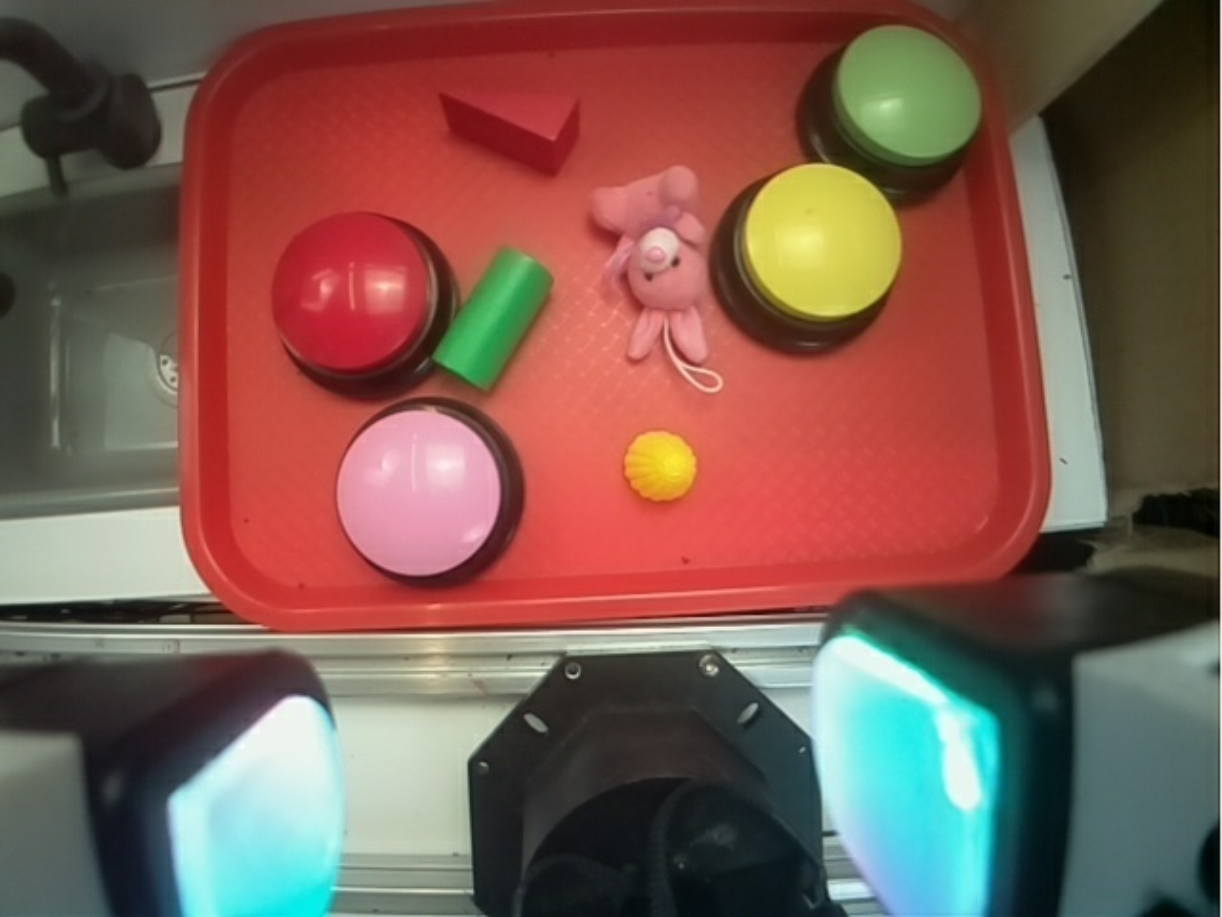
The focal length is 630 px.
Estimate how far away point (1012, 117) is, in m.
0.30
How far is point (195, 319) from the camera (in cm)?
29.2
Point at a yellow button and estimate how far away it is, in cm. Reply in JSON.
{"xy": [820, 241], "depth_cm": 27.1}
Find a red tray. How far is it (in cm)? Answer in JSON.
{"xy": [955, 478], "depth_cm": 30.5}
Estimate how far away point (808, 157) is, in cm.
30.9
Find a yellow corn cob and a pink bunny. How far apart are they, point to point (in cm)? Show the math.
Yellow corn cob: pixel (661, 465), depth ≈ 28.5 cm
Pink bunny: pixel (655, 268), depth ≈ 27.5 cm
Difference in the image plane ≈ 8.6 cm
Depth difference = 28.5 - 27.5 = 1.0 cm
Distance = sqrt(difference in the image plane^2 + depth difference^2) = sqrt(8.6^2 + 1.0^2) = 8.7 cm
